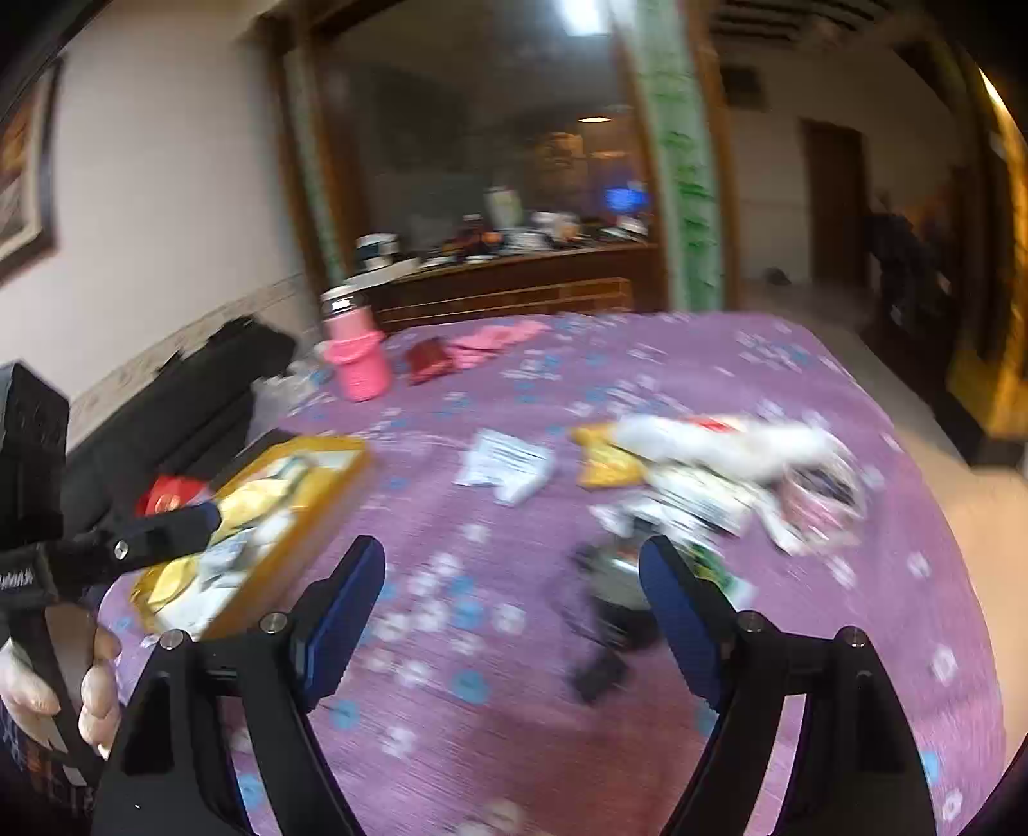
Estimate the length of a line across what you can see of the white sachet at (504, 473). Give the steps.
True size ≈ 6.1 cm
Endpoints: (495, 499), (517, 438)
Size in the image = √((517 - 495)² + (499 - 438)²) = 65 px
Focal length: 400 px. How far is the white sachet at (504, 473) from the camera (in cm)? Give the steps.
Distance from the camera = focal length × true size / size in the image = 400 × 6.1 / 65 = 37.5 cm
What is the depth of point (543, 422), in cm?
44.4
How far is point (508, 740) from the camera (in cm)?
16.7
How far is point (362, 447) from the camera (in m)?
0.401
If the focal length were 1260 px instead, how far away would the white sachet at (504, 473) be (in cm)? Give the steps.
Distance from the camera = focal length × true size / size in the image = 1260 × 6.1 / 65 = 118.2 cm
